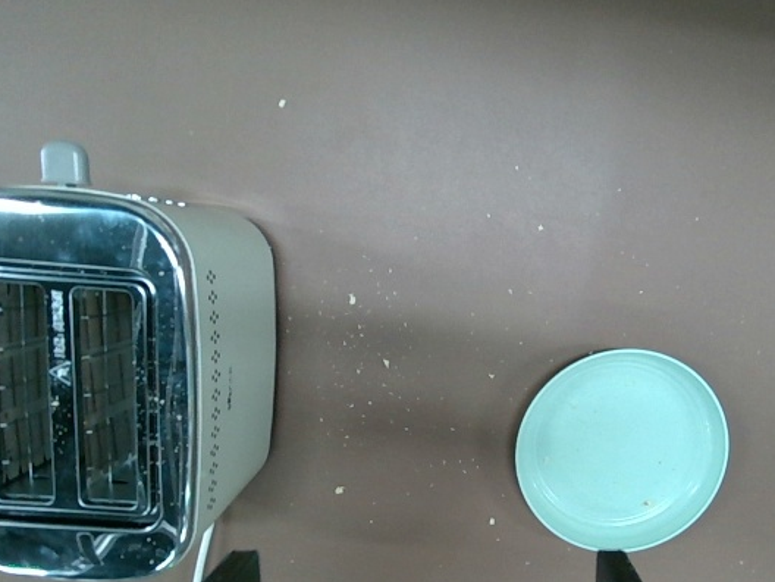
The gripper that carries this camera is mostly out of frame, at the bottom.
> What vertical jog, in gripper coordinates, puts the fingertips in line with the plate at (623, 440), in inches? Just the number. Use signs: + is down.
2.3
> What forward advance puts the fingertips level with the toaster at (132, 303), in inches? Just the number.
7.0
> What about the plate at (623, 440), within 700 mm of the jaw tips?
Yes
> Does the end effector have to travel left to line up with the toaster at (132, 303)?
Yes
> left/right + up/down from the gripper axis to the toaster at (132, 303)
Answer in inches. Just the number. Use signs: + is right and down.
(-7.4, -2.9)
